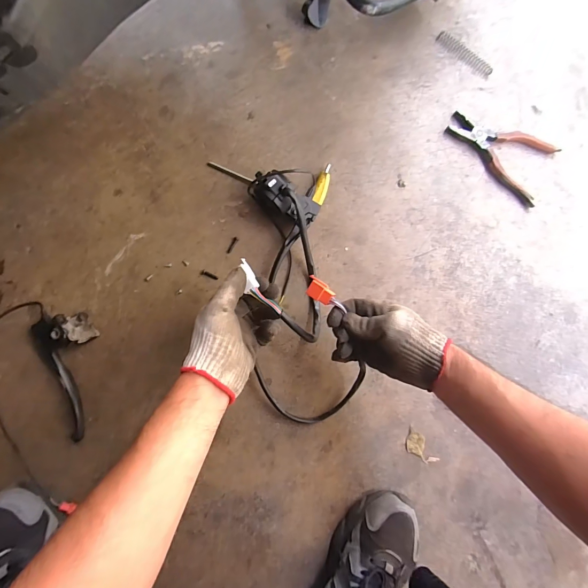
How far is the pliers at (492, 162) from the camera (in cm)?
55.6
